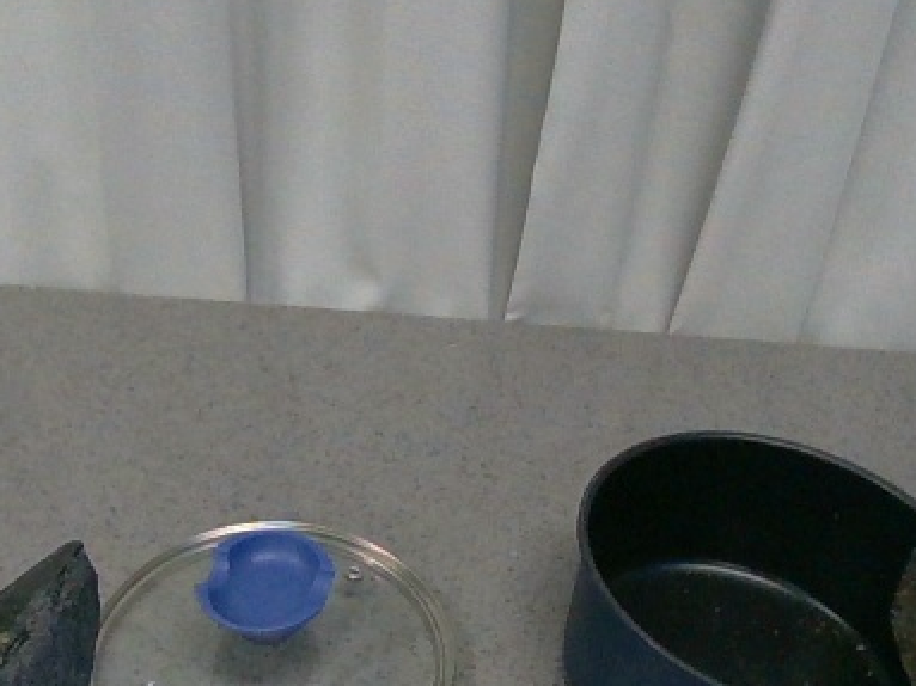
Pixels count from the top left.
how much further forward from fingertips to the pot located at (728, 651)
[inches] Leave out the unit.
10.2
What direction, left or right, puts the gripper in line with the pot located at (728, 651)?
right
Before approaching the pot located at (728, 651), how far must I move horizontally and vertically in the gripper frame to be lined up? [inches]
5.8 right, 10.5 down
